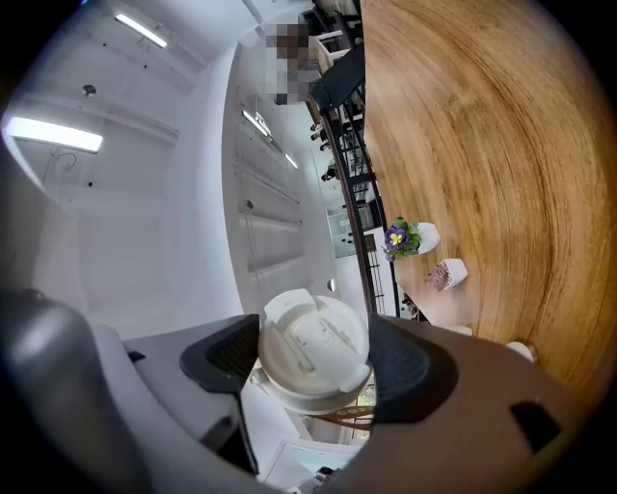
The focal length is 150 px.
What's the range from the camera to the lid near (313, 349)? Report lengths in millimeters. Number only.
74

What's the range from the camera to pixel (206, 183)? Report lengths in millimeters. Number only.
1425

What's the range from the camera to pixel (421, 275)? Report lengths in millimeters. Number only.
447

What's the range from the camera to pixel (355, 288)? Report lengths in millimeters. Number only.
5299

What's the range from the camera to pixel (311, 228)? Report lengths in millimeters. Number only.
5697

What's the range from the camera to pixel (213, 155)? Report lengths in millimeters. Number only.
1394

